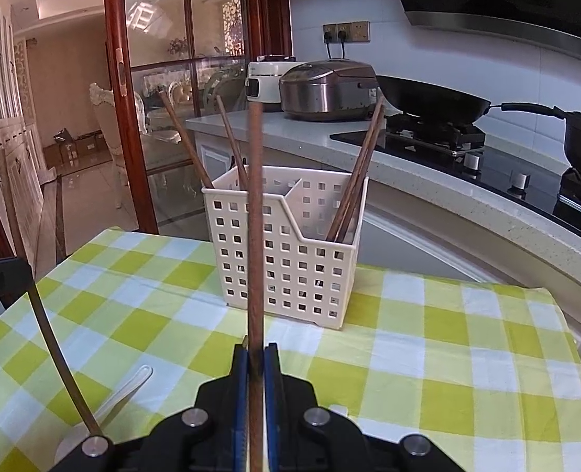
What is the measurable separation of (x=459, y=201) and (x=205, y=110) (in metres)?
1.328

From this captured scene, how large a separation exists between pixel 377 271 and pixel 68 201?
350.5 centimetres

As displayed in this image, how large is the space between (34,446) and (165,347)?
0.179 meters

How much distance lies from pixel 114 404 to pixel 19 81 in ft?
17.270

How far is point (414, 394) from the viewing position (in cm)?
25.6

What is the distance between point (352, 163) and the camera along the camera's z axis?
62.6 centimetres

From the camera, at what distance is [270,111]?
1.266 m

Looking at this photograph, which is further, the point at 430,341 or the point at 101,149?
the point at 101,149

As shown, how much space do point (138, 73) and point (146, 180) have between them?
501mm

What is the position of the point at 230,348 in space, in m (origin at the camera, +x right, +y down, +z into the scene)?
(-0.060, 0.114, 0.309)

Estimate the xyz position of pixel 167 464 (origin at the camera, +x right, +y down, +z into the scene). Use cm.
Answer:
(-2.6, 4.9, 5.3)

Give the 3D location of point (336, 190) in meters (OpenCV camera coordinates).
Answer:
(0.048, -0.049, 0.338)

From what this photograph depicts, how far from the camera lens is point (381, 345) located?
31.1 centimetres

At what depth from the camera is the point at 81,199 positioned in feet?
9.512

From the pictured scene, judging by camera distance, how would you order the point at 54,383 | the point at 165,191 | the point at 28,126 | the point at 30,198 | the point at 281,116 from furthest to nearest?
1. the point at 28,126
2. the point at 30,198
3. the point at 165,191
4. the point at 281,116
5. the point at 54,383

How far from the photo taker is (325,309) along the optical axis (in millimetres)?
321

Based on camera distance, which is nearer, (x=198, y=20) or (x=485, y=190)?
(x=485, y=190)

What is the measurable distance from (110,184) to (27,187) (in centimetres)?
116.6

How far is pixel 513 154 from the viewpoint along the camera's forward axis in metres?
0.787

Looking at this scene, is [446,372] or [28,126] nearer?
[446,372]

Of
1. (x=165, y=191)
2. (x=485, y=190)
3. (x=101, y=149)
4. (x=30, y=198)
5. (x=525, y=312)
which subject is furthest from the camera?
(x=101, y=149)

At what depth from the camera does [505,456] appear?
18.4cm

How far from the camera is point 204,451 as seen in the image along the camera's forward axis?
0.063 m
